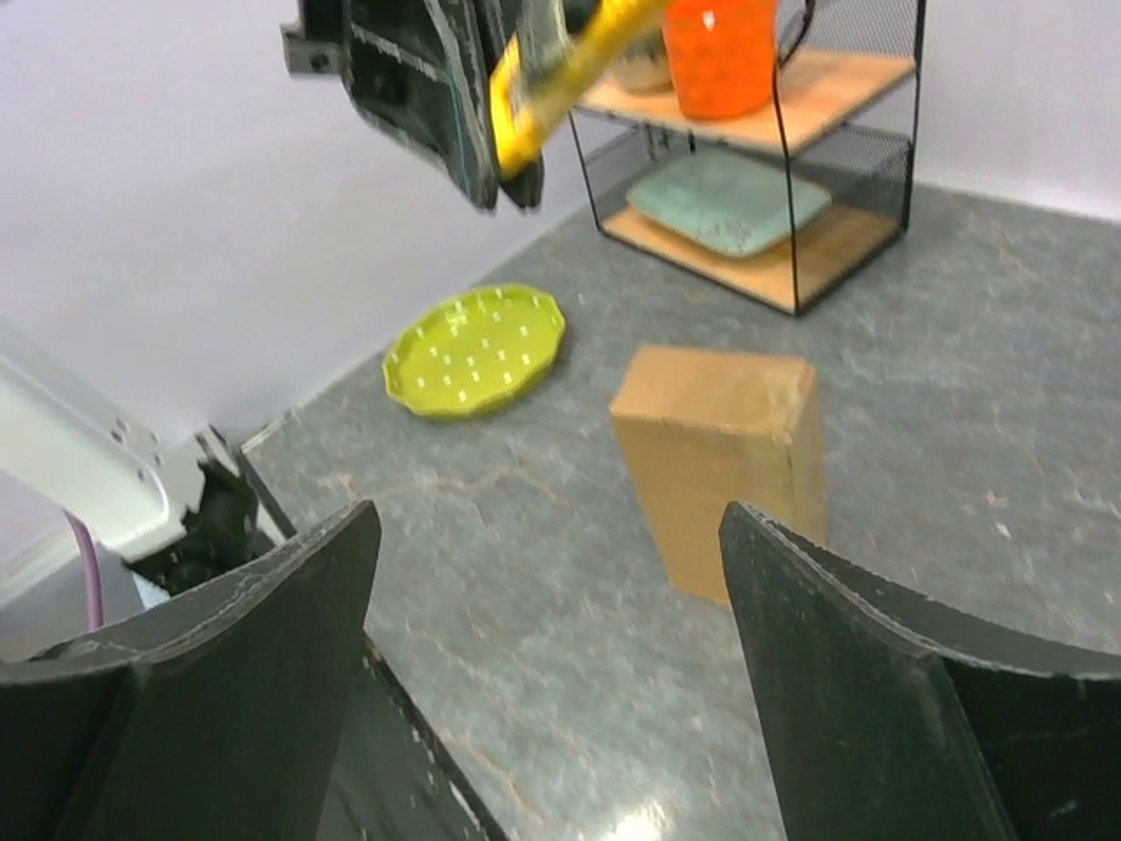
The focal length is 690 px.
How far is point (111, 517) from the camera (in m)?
0.412
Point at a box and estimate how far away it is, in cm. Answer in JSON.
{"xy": [719, 428], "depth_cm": 32.6}
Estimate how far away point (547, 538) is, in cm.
53.6
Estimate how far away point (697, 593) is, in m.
0.462
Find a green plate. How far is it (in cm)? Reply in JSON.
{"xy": [487, 342], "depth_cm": 72.5}
